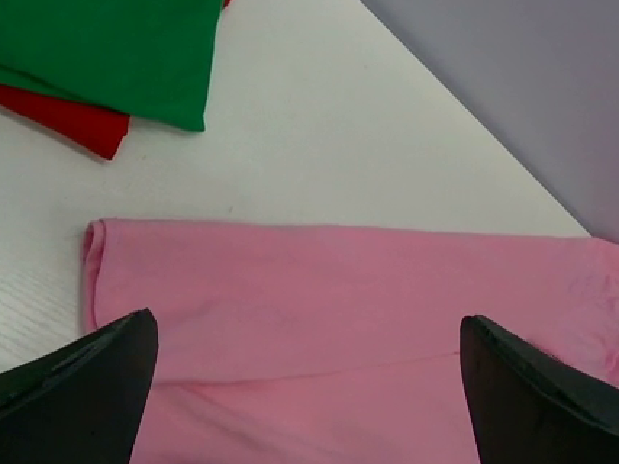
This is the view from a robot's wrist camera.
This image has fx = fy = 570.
In camera coordinates, the spot at (422, 415) has a depth of 19 in.
Of the spot at (308, 392) and the spot at (473, 203), the one sitting further away is the spot at (473, 203).
From the lens, the spot at (544, 93) is about 21 in away.
Of the spot at (531, 183) and the spot at (209, 15), the one sitting further away is the spot at (531, 183).
The distance between the lens and the spot at (493, 0) is 19 in.
The Euclidean distance from the spot at (209, 15) to the spot at (493, 0) measures 10 in.
The spot at (422, 415) lies at a distance from the spot at (308, 392) of about 5 in.
